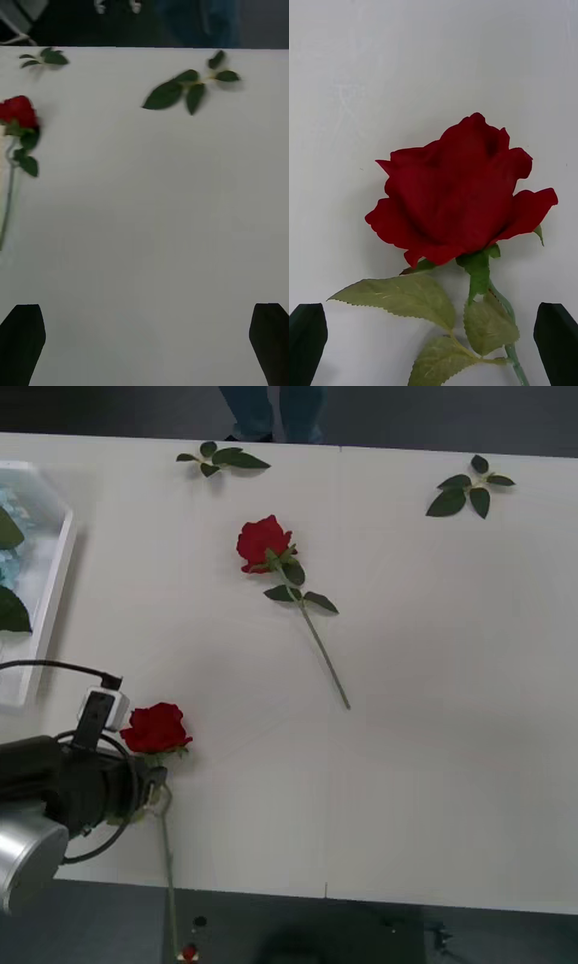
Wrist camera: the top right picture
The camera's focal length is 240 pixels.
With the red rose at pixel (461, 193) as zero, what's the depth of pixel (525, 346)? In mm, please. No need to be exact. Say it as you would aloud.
sixty millimetres
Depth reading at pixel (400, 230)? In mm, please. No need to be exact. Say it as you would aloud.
one hundred sixteen millimetres
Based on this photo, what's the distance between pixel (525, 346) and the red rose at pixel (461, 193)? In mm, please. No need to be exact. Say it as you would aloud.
one hundred thirty-one millimetres
